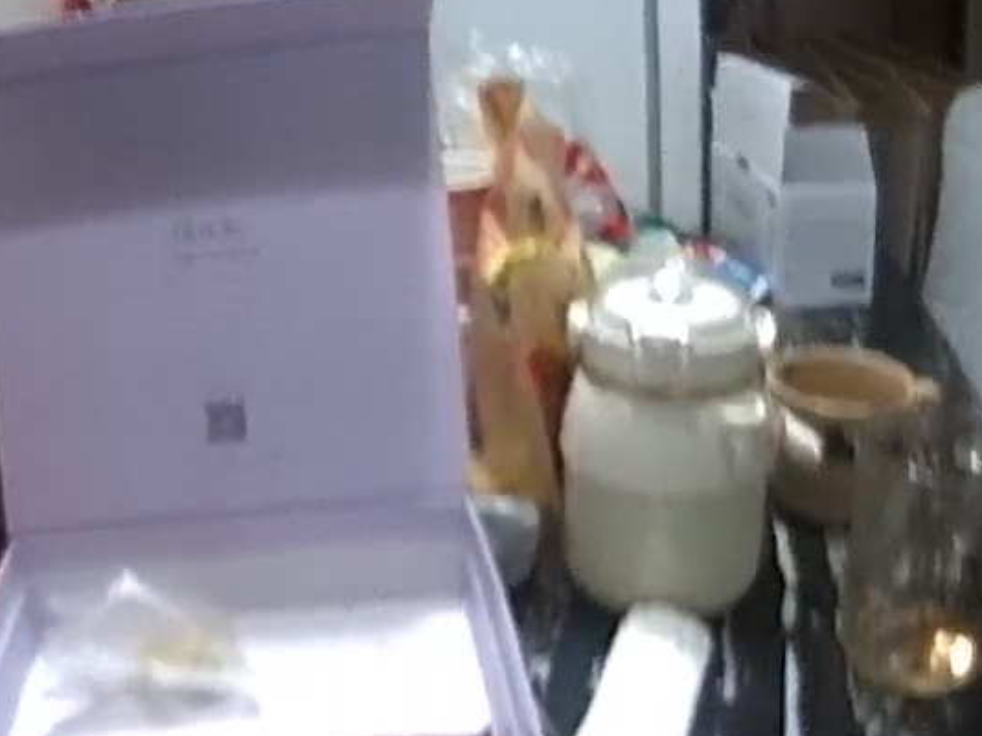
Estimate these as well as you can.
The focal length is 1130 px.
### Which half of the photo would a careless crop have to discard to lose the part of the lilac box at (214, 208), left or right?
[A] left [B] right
A

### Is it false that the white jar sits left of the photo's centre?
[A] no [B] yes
B

